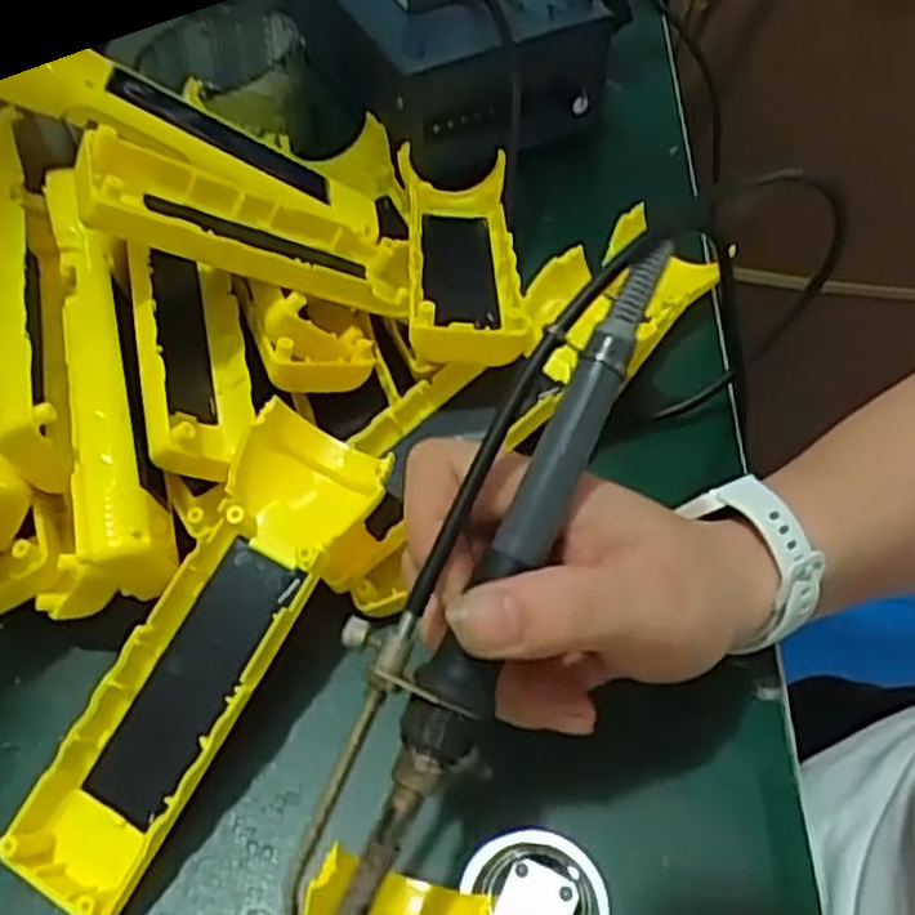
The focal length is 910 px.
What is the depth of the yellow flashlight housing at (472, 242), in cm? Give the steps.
Opposite edges: (407, 143), (422, 362)
True span ≈ 9.3 cm
Apparent span = √((422 − 407)² + (362 − 143)²) = 220 px
Depth = focal length × true span / apparent span = 910 × 9.3 / 220 = 38.5 cm
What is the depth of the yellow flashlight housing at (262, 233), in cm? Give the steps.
Opposite edges: (76, 168), (406, 262)
True span ≈ 13.0 cm
Apparent span = √((406 − 76)² + (262 − 168)²) = 343 px
Depth = focal length × true span / apparent span = 910 × 13.0 / 343 = 34.5 cm
